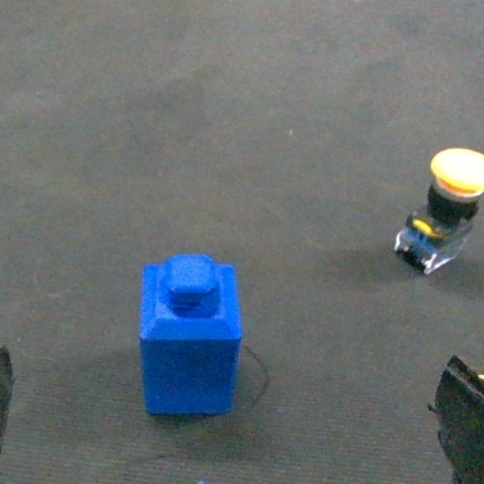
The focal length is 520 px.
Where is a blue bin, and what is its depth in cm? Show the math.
Position in the image: (189, 311)
Edges: (140, 334), (240, 334)
Apparent span = 240 - 140 = 100 px
Physical span ≈ 4.4 cm
Depth = focal length * physical span / apparent span = 520 * 4.4 / 100 = 22.9 cm
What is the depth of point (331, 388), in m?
0.288
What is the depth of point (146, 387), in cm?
25.4
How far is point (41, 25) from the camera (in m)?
0.678
